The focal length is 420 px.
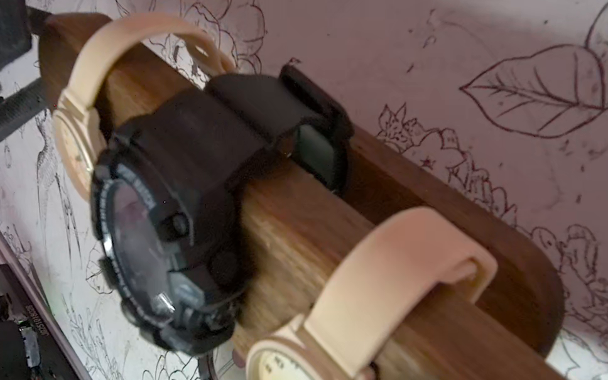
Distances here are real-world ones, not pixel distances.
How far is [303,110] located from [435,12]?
3.11 inches

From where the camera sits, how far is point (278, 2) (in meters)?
0.203

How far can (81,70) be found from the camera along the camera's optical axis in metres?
0.130

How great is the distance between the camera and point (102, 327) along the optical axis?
0.320 meters

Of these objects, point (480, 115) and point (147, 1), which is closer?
point (480, 115)

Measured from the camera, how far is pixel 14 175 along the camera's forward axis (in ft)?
1.362

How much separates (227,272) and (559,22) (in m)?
0.122

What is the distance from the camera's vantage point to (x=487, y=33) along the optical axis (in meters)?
0.150

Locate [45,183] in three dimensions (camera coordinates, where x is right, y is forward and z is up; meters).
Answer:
(-0.236, 0.371, 0.005)

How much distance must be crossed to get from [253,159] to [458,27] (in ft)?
0.324

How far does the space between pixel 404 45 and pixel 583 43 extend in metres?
0.056

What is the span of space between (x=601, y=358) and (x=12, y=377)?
17.23 inches

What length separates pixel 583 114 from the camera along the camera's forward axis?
0.442ft

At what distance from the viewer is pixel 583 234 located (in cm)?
13.5

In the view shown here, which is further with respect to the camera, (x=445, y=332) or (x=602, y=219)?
(x=602, y=219)

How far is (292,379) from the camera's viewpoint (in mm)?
82

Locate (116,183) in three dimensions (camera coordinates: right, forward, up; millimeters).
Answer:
(-47, 102, 1)

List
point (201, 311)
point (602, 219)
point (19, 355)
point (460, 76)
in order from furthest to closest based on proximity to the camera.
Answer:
point (19, 355), point (460, 76), point (602, 219), point (201, 311)

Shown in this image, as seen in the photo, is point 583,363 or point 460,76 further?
point 460,76

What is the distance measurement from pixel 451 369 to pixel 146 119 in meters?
0.083

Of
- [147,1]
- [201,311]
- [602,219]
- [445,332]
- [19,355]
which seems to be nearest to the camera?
[445,332]

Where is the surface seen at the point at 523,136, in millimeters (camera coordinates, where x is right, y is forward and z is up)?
(70, 144, 15)

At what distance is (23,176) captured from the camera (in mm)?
401
